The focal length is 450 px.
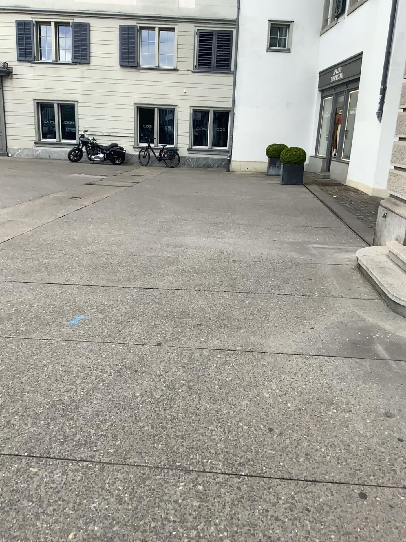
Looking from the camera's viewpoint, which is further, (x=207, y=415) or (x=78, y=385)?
(x=78, y=385)

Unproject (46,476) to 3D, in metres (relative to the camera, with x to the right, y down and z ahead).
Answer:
(-0.64, 0.87, 1.84)

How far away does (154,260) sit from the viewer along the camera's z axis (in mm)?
4953

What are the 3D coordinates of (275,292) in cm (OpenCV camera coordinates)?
(65, 24, 404)

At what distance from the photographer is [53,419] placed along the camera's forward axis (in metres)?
2.21

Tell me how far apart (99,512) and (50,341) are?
1549 mm

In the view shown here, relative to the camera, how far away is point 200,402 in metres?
2.39

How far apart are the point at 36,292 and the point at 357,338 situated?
2.66m

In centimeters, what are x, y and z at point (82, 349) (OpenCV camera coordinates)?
(-78, 55, 293)

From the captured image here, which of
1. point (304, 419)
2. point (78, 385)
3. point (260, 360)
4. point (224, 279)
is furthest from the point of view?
point (224, 279)

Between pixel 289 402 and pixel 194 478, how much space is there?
754 millimetres

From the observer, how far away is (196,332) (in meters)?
3.23

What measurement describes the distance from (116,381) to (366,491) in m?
1.40

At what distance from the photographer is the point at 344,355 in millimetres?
2939

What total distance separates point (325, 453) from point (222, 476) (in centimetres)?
50

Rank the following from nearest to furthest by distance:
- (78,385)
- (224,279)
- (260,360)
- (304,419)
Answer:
(304,419) < (78,385) < (260,360) < (224,279)

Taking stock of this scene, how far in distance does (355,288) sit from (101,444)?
9.51 ft

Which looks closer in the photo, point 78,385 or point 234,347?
point 78,385

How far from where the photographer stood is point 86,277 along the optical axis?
4.34 metres

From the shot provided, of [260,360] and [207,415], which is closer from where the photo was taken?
[207,415]

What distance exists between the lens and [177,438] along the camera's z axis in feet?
6.91

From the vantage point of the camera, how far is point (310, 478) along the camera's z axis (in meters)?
1.88

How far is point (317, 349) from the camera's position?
302cm
